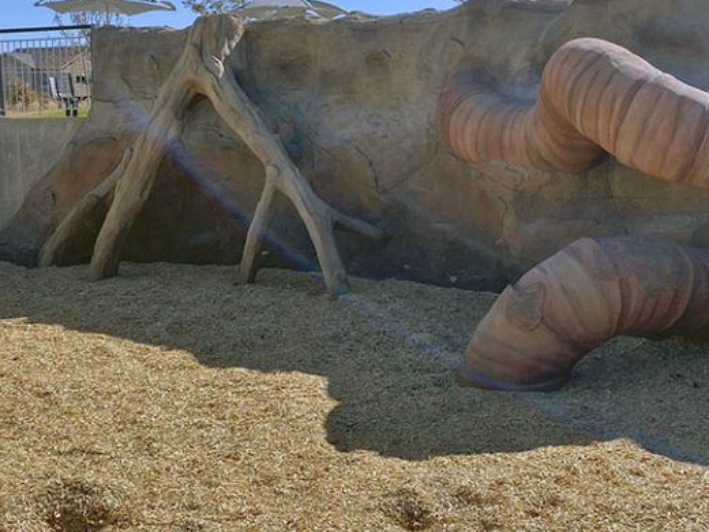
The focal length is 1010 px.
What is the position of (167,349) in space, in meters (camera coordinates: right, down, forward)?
(-0.97, 0.44, 5.45)

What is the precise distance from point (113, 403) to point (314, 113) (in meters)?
3.64

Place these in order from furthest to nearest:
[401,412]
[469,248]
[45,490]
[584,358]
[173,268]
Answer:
[173,268] → [469,248] → [584,358] → [401,412] → [45,490]

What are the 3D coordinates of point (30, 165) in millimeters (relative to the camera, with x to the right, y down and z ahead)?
(-2981, -939, 9706)

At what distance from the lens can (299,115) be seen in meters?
7.62

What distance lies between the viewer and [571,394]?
440cm

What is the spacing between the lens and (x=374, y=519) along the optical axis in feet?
10.2

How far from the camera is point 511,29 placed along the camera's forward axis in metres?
6.28

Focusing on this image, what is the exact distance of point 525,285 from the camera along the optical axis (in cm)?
452

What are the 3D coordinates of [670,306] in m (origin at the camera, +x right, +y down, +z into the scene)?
(1.48, 0.19, 4.63)

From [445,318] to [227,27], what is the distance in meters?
2.99

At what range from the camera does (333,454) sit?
3697 millimetres

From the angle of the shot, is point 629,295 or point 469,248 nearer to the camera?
point 629,295

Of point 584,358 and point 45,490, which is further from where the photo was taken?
point 584,358

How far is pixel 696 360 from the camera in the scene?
4.77 meters

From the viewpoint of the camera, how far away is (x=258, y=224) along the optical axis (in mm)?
7123

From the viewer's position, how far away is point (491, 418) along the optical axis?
4.09 metres

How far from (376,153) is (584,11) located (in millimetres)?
1985

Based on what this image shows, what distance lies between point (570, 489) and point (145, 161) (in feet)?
17.0

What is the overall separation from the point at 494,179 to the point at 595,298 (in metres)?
1.91

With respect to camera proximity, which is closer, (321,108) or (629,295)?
(629,295)

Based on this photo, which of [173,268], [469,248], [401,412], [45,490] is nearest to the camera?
[45,490]

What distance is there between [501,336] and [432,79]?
2.80 m
